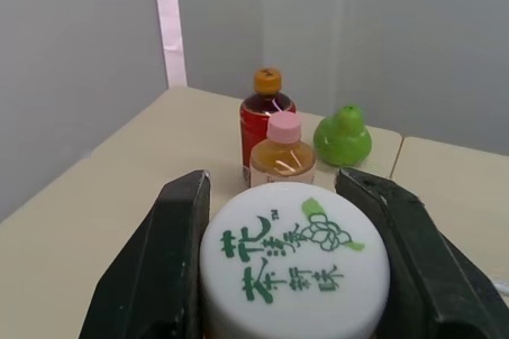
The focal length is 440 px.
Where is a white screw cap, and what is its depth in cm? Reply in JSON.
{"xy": [296, 266], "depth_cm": 6.9}
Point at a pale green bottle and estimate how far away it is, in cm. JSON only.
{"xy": [343, 140], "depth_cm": 51.5}
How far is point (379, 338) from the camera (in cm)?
7.2
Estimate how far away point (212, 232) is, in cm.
7.6
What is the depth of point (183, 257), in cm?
6.7
